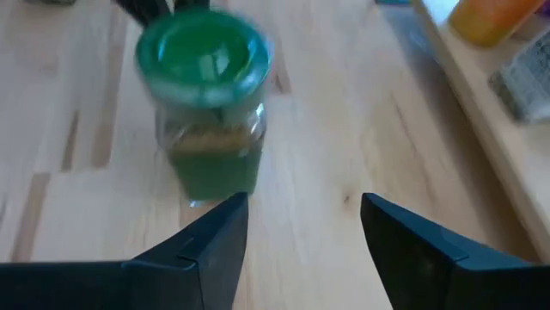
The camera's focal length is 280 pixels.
> offset fingertips→the jar at x=206, y=112, gripper frame, all three axes
(Unit: metres) Just the number. Positive means right and down and forward.
-0.035, -0.036, -0.002
